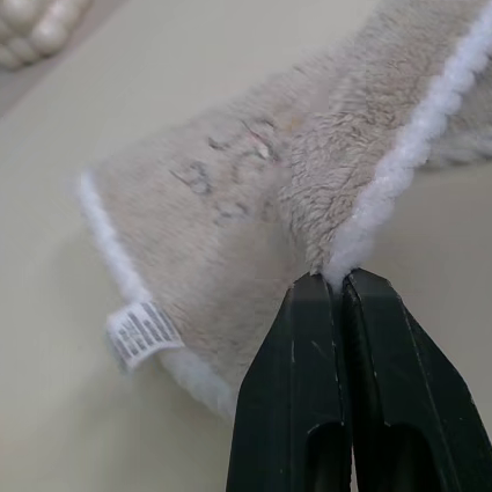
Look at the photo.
**The small label width? Reply in plain English.**
From the image, the width of the small label is estimated at 1.9 cm.

**From the camera, how far is the small label? Reply in plain English.**
The small label lies at roughly 13.6 cm from the camera.

